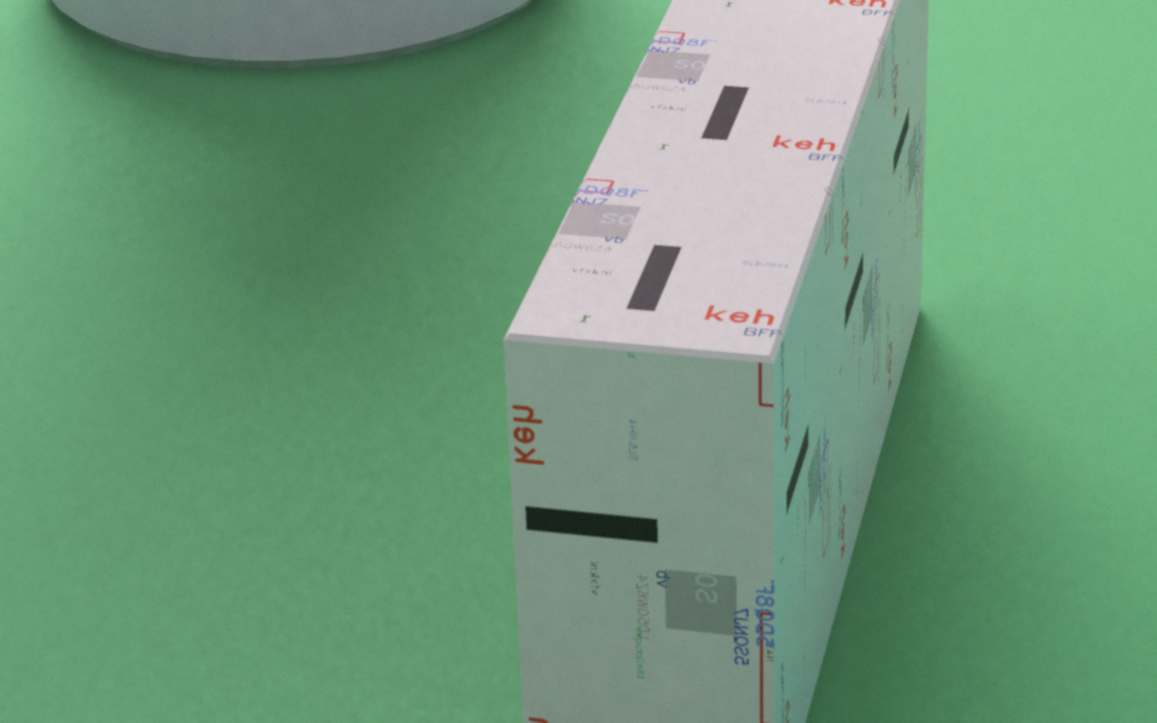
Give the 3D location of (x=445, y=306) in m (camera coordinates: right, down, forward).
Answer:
(-0.027, -0.011, 0.641)

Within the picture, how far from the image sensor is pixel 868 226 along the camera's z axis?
0.539 metres

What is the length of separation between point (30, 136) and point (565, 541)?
0.285 m

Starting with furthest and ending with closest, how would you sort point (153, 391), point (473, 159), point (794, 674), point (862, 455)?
point (473, 159) → point (153, 391) → point (862, 455) → point (794, 674)

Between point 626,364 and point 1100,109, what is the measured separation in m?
0.286

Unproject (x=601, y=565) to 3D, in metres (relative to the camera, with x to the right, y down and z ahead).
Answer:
(0.003, 0.031, 0.472)

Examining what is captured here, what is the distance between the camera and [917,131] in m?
0.601

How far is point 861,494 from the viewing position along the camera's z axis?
1.850 feet

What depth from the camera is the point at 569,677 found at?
1.590 feet

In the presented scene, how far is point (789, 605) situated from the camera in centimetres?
48.5

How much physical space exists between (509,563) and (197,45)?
0.226 meters

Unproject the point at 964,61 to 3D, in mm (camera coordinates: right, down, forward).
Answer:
(91, -71, 735)

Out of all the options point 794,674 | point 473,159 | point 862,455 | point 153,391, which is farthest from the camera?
point 473,159

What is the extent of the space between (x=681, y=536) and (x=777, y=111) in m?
0.086

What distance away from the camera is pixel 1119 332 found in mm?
623

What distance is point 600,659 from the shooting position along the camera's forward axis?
0.481m

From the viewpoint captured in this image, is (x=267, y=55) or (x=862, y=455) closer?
(x=862, y=455)

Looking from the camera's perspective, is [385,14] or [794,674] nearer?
[794,674]

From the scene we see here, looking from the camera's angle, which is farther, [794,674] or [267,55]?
[267,55]

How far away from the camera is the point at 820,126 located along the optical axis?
511 mm

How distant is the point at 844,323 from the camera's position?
1.706 feet

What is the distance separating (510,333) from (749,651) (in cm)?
6.2

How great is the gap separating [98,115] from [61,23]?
55mm
